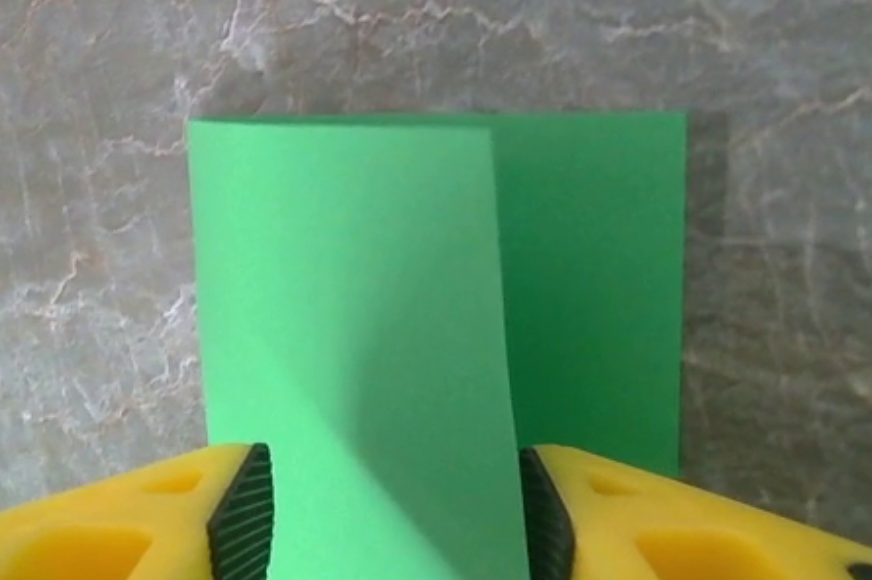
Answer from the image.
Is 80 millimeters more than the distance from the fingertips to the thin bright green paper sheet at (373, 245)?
Yes.
